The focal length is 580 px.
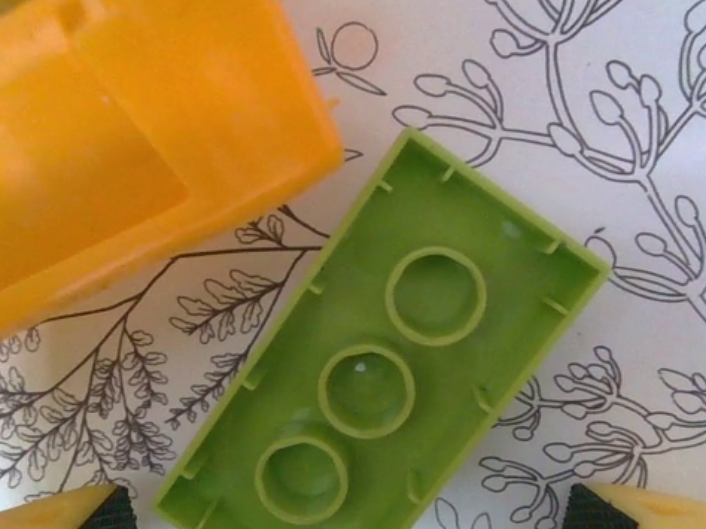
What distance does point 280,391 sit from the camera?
0.082 m

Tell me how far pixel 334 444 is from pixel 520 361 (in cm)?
2.8

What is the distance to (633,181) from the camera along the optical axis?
8.5cm

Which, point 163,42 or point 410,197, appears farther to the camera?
point 410,197

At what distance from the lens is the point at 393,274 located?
7.6cm

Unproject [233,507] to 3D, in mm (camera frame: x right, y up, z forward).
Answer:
(-18, -36, 84)

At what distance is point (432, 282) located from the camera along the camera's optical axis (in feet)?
0.257

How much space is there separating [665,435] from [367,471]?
47 mm

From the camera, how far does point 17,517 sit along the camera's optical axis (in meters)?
0.076

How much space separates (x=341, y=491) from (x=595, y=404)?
0.041m

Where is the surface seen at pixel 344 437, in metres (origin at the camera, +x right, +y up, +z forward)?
(-0.001, -0.025, 0.082)

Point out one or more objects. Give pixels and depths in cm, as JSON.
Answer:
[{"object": "lime brick", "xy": [380, 377], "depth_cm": 8.1}, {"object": "table", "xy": [641, 109], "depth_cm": 8.4}]

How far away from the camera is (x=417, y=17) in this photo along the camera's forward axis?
8.5 centimetres

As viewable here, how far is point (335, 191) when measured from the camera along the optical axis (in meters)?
0.088

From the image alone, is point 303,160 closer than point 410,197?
Yes

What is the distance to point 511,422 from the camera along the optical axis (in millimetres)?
90
